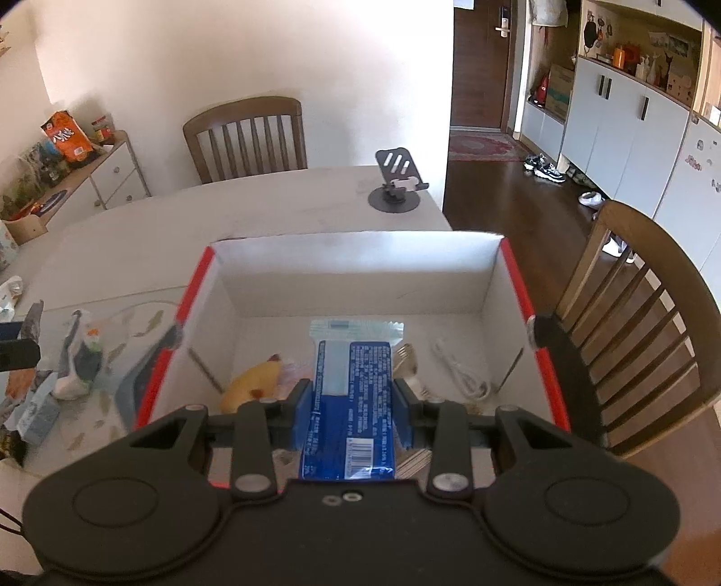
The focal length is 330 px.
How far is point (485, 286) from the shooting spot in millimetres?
323

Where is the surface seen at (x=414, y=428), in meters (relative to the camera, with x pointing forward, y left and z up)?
(0.099, -0.019, -0.037)

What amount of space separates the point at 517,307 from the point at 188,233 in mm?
498

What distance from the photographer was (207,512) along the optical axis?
0.04 m

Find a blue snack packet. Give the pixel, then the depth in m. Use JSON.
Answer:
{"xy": [352, 397], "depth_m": 0.141}

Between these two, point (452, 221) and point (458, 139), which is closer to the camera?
point (452, 221)

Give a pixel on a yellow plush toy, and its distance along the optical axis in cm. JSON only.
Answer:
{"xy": [253, 383], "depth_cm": 26.8}

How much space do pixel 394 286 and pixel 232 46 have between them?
1.11 m

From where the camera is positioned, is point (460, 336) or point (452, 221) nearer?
point (460, 336)

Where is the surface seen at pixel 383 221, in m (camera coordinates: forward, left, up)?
(0.482, -0.045, 0.128)

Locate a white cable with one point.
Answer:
(464, 374)

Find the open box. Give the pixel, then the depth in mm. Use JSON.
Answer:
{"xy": [361, 271], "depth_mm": 320}

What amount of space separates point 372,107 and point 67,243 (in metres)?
1.07

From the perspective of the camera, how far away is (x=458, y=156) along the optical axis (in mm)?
2198

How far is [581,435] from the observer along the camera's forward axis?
52.6 cm

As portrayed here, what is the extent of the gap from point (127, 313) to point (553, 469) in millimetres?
499

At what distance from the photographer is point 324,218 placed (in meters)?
0.49

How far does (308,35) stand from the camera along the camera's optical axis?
2.784 feet

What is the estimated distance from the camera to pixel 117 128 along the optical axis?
0.97 m

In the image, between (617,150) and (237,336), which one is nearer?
(237,336)

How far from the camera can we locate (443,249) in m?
0.29
